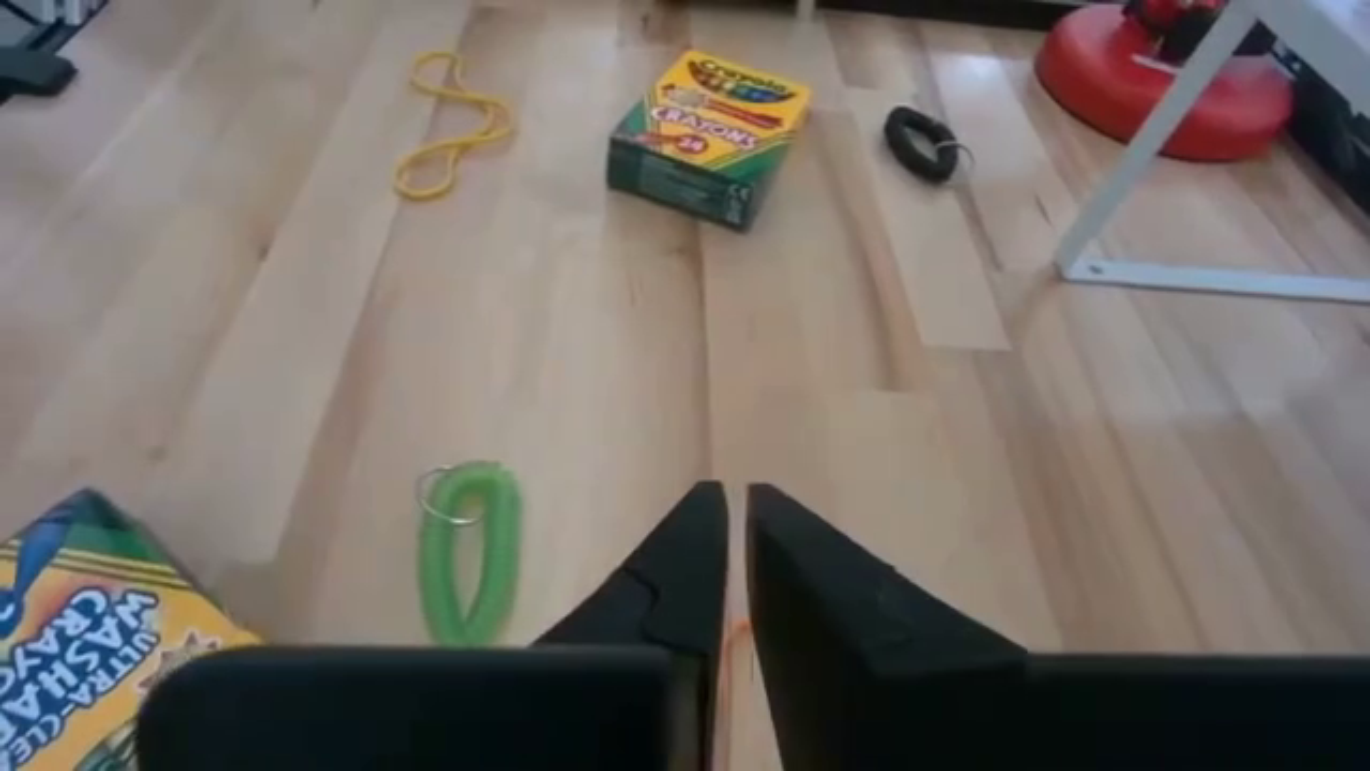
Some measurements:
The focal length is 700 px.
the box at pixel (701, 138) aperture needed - 7 centimeters
